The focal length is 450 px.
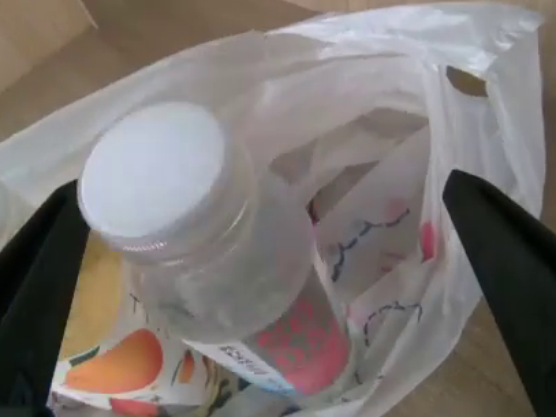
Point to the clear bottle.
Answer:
[191, 241]

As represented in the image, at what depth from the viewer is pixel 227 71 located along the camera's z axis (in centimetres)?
26.1

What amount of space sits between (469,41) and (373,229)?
13.3 centimetres

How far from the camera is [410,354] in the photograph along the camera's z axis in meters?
0.218

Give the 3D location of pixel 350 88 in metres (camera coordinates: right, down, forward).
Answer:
(0.045, -0.077, 0.292)

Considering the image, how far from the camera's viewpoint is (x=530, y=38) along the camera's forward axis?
19.5 cm

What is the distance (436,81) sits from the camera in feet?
0.841

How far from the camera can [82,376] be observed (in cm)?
16.8

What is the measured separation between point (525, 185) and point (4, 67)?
0.561m

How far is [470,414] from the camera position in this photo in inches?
9.25

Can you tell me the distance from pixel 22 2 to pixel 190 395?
0.495 m

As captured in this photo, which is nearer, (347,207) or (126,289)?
(126,289)

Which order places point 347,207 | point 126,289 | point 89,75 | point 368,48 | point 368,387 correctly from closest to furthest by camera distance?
point 126,289 < point 368,387 < point 368,48 < point 347,207 < point 89,75

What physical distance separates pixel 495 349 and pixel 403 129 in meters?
0.152

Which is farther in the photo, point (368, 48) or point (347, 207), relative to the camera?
point (347, 207)

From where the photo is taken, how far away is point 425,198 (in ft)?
0.923

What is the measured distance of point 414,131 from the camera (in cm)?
31.9

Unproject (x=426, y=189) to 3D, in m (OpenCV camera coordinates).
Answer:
(0.089, -0.012, 0.281)
